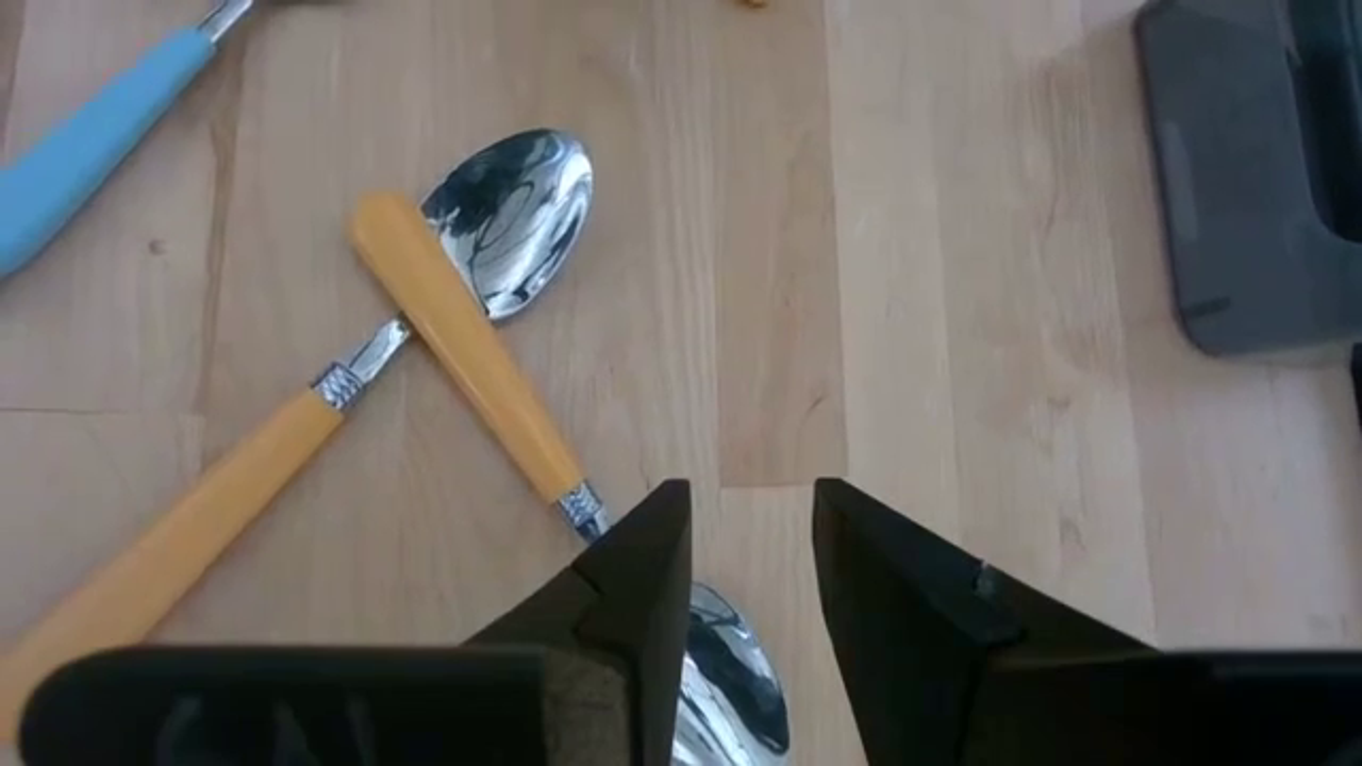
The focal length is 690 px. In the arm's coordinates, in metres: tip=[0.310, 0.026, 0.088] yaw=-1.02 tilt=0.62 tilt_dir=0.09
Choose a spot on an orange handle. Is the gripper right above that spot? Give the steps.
Orange handle: pixel (111, 613)
Spot straight below the gripper: (617, 510)
Offset right in the picture ~ -0.120 m
Offset up in the picture ~ -0.025 m
Picture right, in the arm's axes = (cos(yaw), sin(yaw)) = (cos(-1.02), sin(-1.02)) = (0.523, -0.852)
Picture up, in the arm's axes = (-sin(yaw), cos(yaw)) = (0.852, 0.523)
Move = offset right * picture right + offset up * picture up = -0.120 * (0.523, -0.852) + (-0.025) * (0.852, 0.523) = (-0.084, 0.089) m
New position = tip + move = (0.310, 0.026) + (-0.084, 0.089) = (0.226, 0.115) m
Length of the move = sqrt((-0.084)**2 + 0.089**2) = 0.122 m
Lined up (within 0.02 m)? 0.122 >= 0.02, so no
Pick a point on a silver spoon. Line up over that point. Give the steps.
Silver spoon: pixel (494, 215)
Spot straight below the gripper: (617, 510)
Offset right in the picture ~ -0.040 m
Offset up in the picture ~ 0.078 m
Picture right, in the arm's axes = (cos(yaw), sin(yaw)) = (cos(-1.02), sin(-1.02)) = (0.523, -0.852)
Picture up, in the arm's axes = (-sin(yaw), cos(yaw)) = (0.852, 0.523)
Move = offset right * picture right + offset up * picture up = -0.040 * (0.523, -0.852) + 0.078 * (0.852, 0.523) = (0.046, 0.075) m
New position = tip + move = (0.310, 0.026) + (0.046, 0.075) = (0.356, 0.101) m
Length of the move = sqrt(0.046**2 + 0.075**2) = 0.088 m
Lined up already (within 0.02 m)? 0.088 >= 0.02, so no
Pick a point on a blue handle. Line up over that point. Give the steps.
Blue handle: pixel (50, 181)
Spot straight below the gripper: (617, 510)
Offset right in the picture ~ -0.141 m
Offset up in the picture ~ 0.074 m
Picture right, in the arm's axes = (cos(yaw), sin(yaw)) = (cos(-1.02), sin(-1.02)) = (0.523, -0.852)
Picture up, in the arm's axes = (-sin(yaw), cos(yaw)) = (0.852, 0.523)
Move = offset right * picture right + offset up * picture up = -0.141 * (0.523, -0.852) + 0.074 * (0.852, 0.523) = (-0.011, 0.159) m
New position = tip + move = (0.310, 0.026) + (-0.011, 0.159) = (0.299, 0.185) m
Length of the move = sqrt((-0.011)**2 + 0.159**2) = 0.159 m
Lined up already (within 0.02 m)? 0.159 >= 0.02, so no
